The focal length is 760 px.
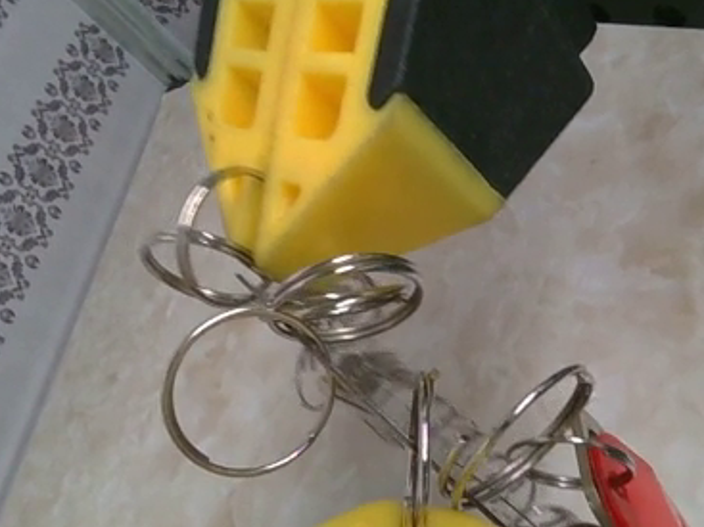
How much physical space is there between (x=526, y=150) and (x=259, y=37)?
50 mm

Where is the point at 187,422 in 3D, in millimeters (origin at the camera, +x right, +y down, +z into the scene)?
(-116, 113, 544)

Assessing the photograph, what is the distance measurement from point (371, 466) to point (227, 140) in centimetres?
32.8

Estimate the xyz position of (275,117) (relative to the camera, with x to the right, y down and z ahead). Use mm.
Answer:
(-12, -23, 123)

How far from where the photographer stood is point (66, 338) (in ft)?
2.369

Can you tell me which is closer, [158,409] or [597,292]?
[597,292]

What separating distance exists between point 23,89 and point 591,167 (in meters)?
0.586

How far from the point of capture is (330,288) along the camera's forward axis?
0.429 ft

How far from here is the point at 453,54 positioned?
0.362ft

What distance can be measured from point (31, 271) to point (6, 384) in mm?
110

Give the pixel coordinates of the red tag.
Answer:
(651, 526)

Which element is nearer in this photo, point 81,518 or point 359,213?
point 359,213

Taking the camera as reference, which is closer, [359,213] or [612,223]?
[359,213]

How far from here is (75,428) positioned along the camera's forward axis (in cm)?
62.2

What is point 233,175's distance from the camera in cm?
12.7

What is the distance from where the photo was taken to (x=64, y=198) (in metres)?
0.784

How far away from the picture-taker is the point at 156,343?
24.42 inches

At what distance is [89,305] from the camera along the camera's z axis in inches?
28.30
